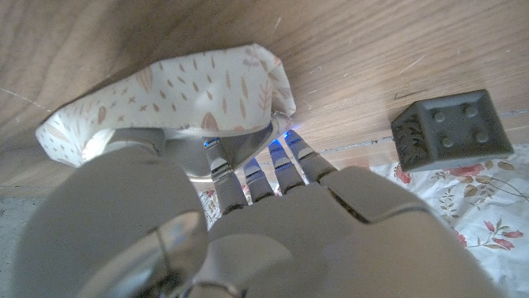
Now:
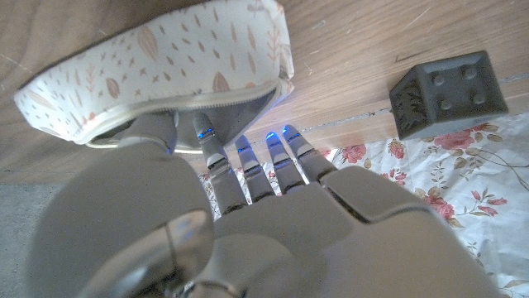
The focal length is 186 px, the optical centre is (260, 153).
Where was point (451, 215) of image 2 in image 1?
[464, 247]
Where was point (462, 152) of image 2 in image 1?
[472, 180]
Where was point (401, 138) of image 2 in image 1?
[404, 170]
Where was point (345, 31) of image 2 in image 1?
[341, 75]
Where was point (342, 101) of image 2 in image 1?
[343, 131]
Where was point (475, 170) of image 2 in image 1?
[487, 200]
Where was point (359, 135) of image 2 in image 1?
[364, 159]
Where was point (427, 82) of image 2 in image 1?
[428, 118]
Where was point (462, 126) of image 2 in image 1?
[466, 162]
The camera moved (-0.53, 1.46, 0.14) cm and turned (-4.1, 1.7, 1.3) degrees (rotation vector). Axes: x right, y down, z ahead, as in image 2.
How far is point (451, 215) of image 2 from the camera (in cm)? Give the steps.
Same point in image 1: (464, 247)
Lens distortion: small, but non-square pixels can throw off triangulation
Depth by eye ≈ 39.2 cm
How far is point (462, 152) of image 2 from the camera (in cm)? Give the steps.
Same point in image 1: (472, 180)
Lens distortion: small
Without the rotation = (472, 180) rotated by (4.1, -1.7, -1.3) degrees = (459, 161)
Parallax in y = 161 − 152 = 9 px, too small to triangulate
Depth by eye ≈ 40.4 cm
